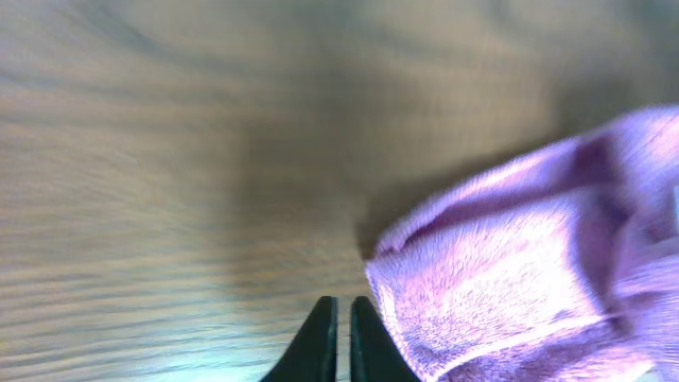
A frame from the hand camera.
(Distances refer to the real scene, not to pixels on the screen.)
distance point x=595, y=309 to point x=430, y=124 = 13cm
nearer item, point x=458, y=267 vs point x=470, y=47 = point x=458, y=267
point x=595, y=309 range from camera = 18cm
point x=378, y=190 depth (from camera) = 17cm
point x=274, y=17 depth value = 18cm
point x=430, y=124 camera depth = 18cm
